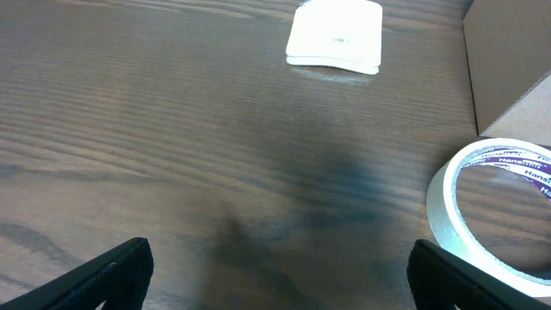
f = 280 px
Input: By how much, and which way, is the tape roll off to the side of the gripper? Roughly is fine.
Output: 6 in right
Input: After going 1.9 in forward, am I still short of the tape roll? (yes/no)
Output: yes
